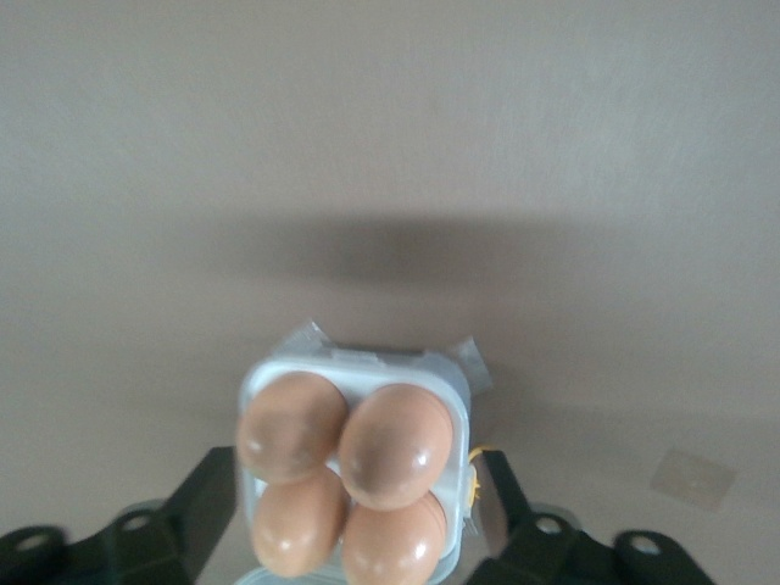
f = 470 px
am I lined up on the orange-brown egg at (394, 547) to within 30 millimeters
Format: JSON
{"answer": false}

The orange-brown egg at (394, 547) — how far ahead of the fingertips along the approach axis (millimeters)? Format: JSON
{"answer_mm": 16}

